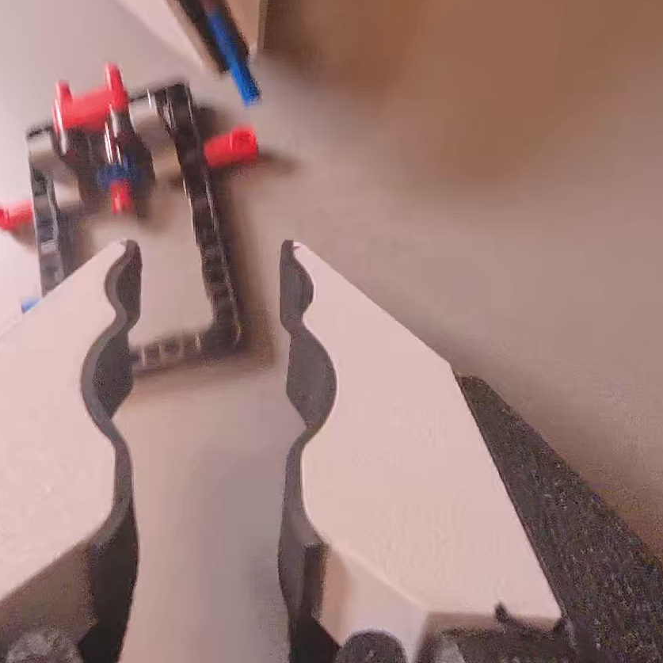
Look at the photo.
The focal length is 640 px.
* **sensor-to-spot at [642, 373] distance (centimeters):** 16.7
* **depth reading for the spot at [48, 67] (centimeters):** 20.9
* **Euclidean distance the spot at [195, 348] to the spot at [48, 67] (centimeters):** 12.3
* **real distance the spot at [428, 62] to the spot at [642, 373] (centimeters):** 10.4
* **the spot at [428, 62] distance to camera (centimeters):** 19.6
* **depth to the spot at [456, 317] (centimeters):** 17.4
